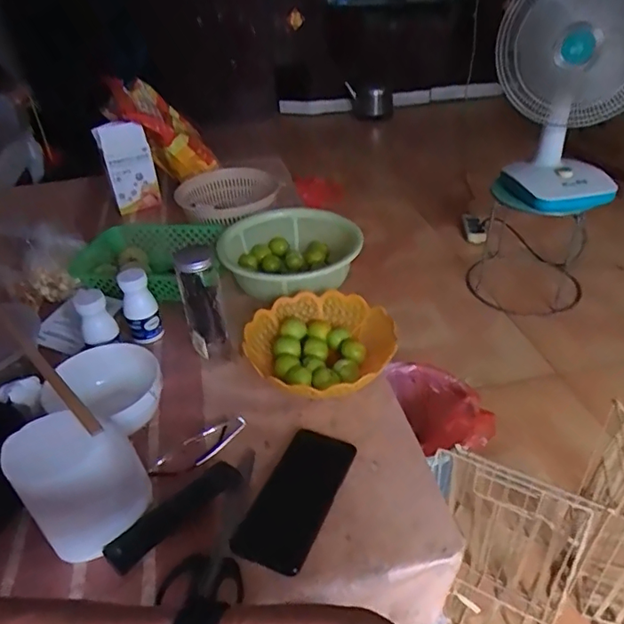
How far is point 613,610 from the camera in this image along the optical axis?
2.748 ft

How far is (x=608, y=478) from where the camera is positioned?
897 mm

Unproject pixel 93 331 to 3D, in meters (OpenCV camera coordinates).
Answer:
(-0.305, 0.027, 0.732)

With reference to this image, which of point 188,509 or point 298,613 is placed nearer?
point 298,613

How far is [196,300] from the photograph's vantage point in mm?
709

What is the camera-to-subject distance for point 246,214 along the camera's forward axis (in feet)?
3.248

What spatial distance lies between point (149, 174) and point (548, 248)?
1.203 m

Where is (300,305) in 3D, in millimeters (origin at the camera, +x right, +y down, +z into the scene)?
(-18, -10, 775)

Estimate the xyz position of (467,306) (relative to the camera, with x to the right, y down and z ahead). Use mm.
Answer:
(456, -17, 1543)

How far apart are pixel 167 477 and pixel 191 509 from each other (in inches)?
2.63

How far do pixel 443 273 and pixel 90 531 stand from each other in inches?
55.00

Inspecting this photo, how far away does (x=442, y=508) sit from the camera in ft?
1.802

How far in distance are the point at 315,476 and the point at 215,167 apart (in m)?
0.822

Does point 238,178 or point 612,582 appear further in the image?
point 238,178

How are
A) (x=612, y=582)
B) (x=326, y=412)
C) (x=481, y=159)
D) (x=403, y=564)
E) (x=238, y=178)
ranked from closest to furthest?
1. (x=403, y=564)
2. (x=326, y=412)
3. (x=612, y=582)
4. (x=238, y=178)
5. (x=481, y=159)

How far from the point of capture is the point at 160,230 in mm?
968

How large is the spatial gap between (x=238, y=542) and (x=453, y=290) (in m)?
1.239

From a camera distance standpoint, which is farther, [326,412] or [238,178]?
[238,178]

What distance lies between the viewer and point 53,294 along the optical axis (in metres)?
0.877

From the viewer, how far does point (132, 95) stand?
1077 mm

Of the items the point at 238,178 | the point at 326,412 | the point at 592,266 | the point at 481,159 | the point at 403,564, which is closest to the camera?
the point at 403,564

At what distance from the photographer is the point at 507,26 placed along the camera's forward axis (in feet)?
4.011

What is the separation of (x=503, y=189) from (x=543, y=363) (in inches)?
18.51
